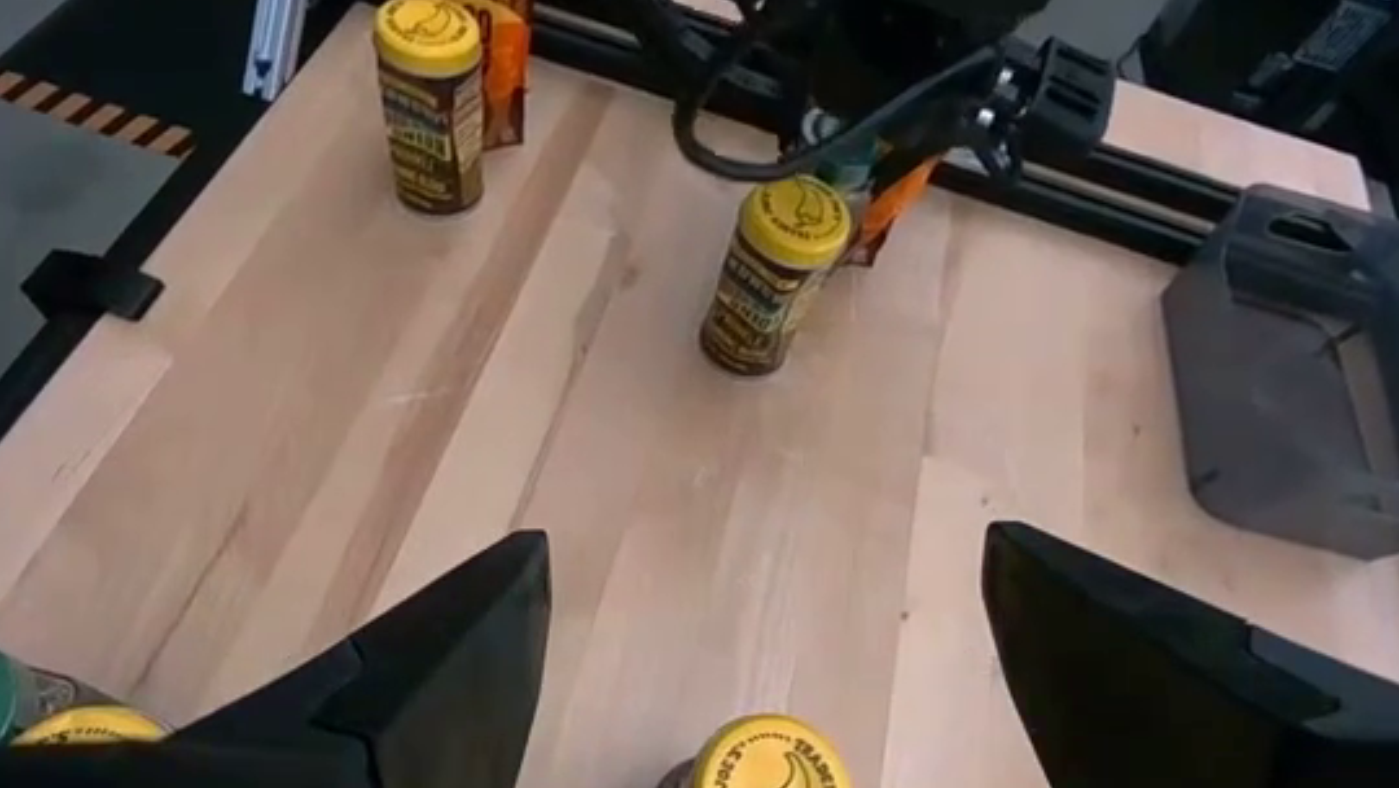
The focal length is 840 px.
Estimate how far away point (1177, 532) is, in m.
0.456
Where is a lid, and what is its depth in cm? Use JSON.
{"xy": [768, 781], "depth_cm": 25.3}
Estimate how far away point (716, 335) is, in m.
0.444
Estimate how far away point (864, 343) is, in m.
0.485
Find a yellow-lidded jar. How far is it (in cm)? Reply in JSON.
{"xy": [791, 234], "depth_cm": 36.8}
